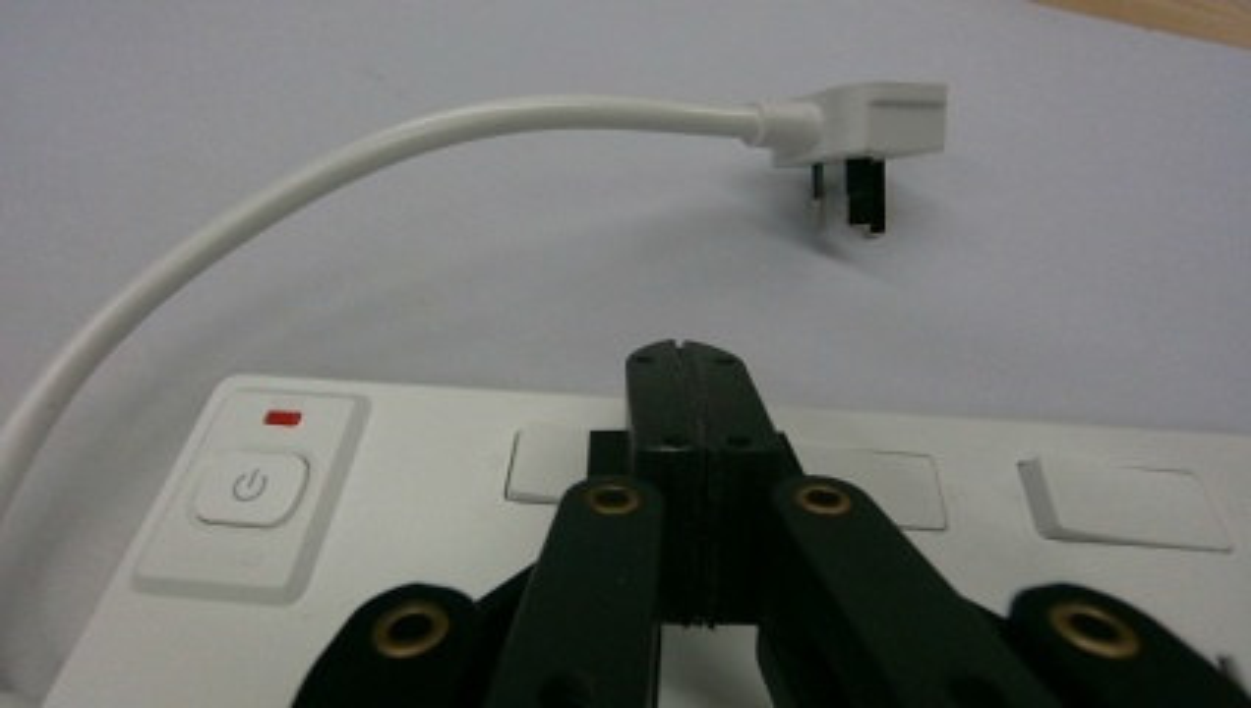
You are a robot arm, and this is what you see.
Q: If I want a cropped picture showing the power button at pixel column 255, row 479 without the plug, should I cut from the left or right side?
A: Right
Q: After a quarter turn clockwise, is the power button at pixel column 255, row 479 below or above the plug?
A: Above
